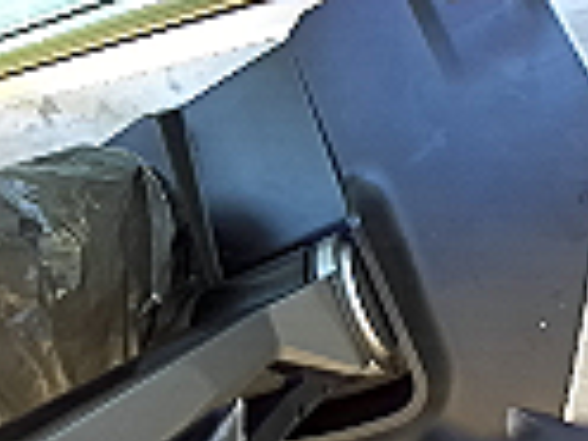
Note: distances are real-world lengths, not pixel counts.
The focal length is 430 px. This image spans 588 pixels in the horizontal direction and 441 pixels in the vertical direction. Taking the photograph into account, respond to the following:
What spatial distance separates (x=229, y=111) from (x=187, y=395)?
0.411 metres

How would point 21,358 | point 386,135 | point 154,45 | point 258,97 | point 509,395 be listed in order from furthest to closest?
point 154,45 > point 258,97 > point 386,135 > point 509,395 > point 21,358

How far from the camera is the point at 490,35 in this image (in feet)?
1.232

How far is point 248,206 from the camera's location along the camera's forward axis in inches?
20.33

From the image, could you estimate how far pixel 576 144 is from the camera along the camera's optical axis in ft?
1.099

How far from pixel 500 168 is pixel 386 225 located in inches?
4.35

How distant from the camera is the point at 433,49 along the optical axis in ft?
1.315

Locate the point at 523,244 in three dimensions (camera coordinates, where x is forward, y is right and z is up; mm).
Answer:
(347, 192, -20)

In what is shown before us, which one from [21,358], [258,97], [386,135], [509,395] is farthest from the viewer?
[258,97]

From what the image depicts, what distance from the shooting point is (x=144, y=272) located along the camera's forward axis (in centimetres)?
35.0

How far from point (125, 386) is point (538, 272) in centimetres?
31.3

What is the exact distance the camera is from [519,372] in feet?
1.111

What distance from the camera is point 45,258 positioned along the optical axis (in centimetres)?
29.9

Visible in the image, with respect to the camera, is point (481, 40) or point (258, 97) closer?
point (481, 40)

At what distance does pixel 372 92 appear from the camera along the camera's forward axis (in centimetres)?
43.0

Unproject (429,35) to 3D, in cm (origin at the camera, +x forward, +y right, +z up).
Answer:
(40.4, 12.9, 17.7)

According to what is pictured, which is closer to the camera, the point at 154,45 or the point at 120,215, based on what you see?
the point at 120,215

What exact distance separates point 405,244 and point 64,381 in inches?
11.21

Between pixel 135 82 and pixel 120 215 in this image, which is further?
pixel 135 82

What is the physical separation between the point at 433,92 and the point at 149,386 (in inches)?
13.55

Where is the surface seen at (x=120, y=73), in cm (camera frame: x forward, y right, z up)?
(89.8, -35.3, 30.2)

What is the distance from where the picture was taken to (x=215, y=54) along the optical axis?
0.800 metres

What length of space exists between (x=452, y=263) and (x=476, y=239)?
0.029 m
